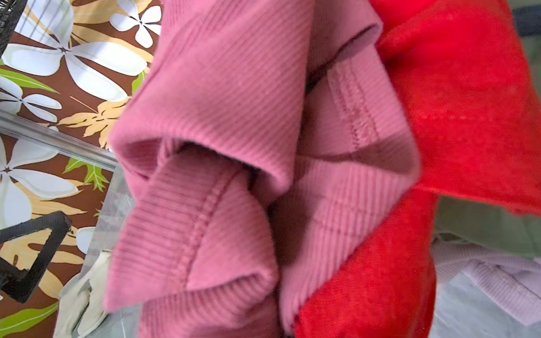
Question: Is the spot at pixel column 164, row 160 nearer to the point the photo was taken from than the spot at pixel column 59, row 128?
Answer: yes

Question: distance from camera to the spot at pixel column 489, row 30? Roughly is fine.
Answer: 7 cm

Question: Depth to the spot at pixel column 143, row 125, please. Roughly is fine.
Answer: 7 cm

